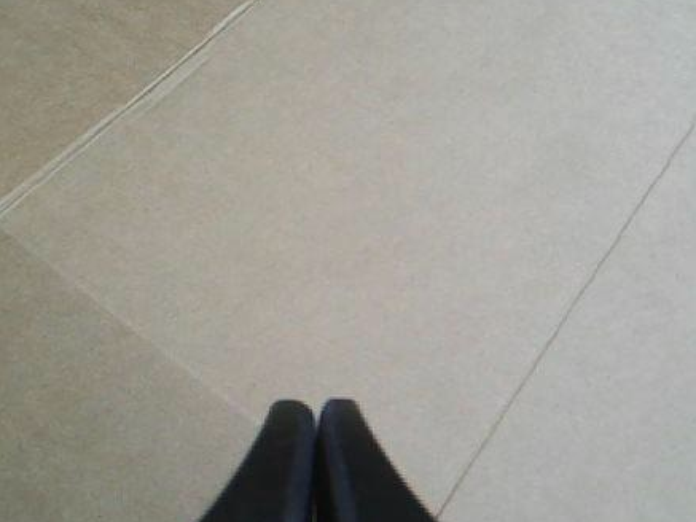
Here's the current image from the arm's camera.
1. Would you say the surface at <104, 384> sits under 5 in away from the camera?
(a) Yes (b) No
b
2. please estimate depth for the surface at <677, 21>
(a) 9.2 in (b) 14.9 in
b
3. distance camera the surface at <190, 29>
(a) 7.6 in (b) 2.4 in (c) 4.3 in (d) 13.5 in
d
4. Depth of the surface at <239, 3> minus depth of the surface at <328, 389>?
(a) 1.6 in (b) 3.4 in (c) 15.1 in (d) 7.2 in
b
